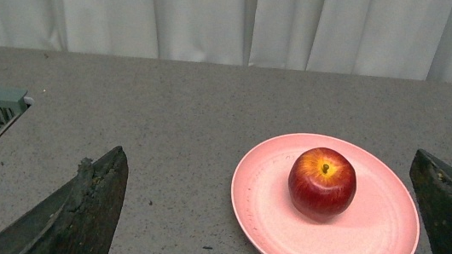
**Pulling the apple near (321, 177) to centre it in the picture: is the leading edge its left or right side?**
Left

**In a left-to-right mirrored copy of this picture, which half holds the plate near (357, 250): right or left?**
Left

